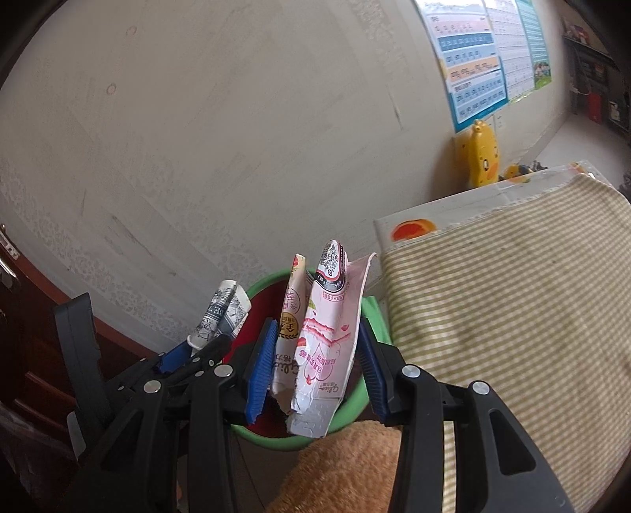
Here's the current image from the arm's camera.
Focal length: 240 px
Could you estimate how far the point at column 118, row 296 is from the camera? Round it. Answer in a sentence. Looking through the camera, the point at column 118, row 296 is about 41 centimeters away.
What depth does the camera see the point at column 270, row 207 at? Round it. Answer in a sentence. The distance between the lens and the point at column 270, row 207 is 47 centimeters.
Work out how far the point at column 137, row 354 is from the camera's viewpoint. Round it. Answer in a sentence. Seen from the camera, the point at column 137, row 354 lies at a depth of 43 centimeters.
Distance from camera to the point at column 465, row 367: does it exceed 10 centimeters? Yep
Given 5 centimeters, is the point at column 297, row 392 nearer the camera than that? Nope
